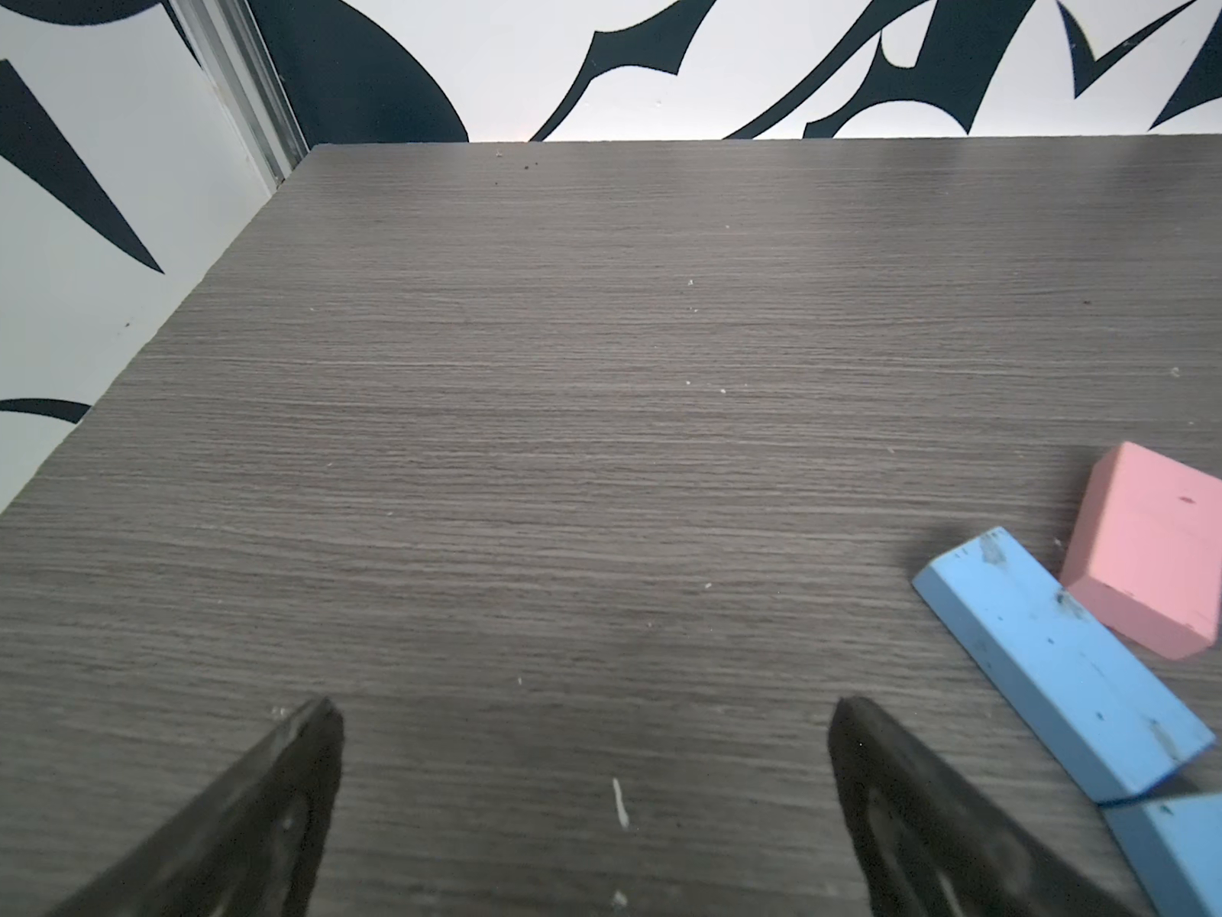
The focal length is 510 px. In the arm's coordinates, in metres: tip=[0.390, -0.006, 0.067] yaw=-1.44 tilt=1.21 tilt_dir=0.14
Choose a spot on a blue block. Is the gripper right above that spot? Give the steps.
Blue block: pixel (1095, 704)
Going straight down, the gripper lands at: (585, 794)
Gap right in the picture ≈ 0.130 m
Gap up in the picture ≈ 0.013 m
Picture right, in the arm's axes = (cos(yaw), sin(yaw)) = (cos(-1.44), sin(-1.44)) = (0.130, -0.991)
Picture up, in the arm's axes = (-sin(yaw), cos(yaw)) = (0.991, 0.130)
Move = gap right × picture right + gap up × picture up = 0.130 × (0.130, -0.991) + 0.013 × (0.991, 0.130) = (0.030, -0.127) m
Goal = tip + move = (0.390, -0.006) + (0.030, -0.127) = (0.420, -0.133) m
Length of the move = √(0.030² + (-0.127)²) = 0.130 m
Lined up (within 0.02 m)? 0.130 ≥ 0.02, so no
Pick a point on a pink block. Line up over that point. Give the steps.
Pink block: pixel (1146, 549)
Going straight down, the gripper lands at: (585, 794)
Gap right in the picture ≈ 0.169 m
Gap up in the picture ≈ 0.053 m
Picture right, in the arm's axes = (cos(yaw), sin(yaw)) = (cos(-1.44), sin(-1.44)) = (0.130, -0.991)
Picture up, in the arm's axes = (-sin(yaw), cos(yaw)) = (0.991, 0.130)
Move = gap right × picture right + gap up × picture up = 0.169 × (0.130, -0.991) + 0.053 × (0.991, 0.130) = (0.074, -0.161) m
Goal = tip + move = (0.390, -0.006) + (0.074, -0.161) = (0.464, -0.167) m
Length of the move = √(0.074² + (-0.161)²) = 0.177 m
Lined up to begin with (within 0.02 m)? 0.177 ≥ 0.02, so no
